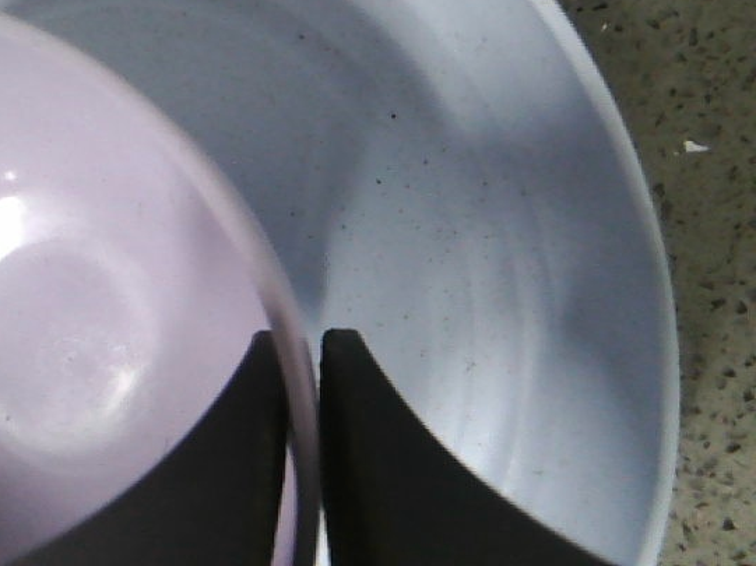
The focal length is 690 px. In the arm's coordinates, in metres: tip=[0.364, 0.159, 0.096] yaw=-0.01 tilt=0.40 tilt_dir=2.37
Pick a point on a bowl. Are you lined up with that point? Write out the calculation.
Bowl: at (71, 283)
Where the gripper would land: (311, 380)
Offset right in the image: about -0.059 m
Offset up in the image: about 0.010 m
Image right, in the arm's axes = (cos(yaw), sin(yaw)) = (cos(-0.01), sin(-0.01)) = (1.000, -0.010)
Image up, in the arm's axes = (-sin(yaw), cos(yaw)) = (0.010, 1.000)
Move = offset right * image right + offset up * image up = -0.059 * (1.000, -0.010) + 0.010 * (0.010, 1.000) = (-0.059, 0.011) m
New position = tip + move = (0.364, 0.159) + (-0.059, 0.011) = (0.305, 0.170) m
Length of the move = sqrt((-0.059)^2 + 0.011^2) = 0.060 m
Lined up (within 0.02 m)? 0.060 >= 0.02, so no
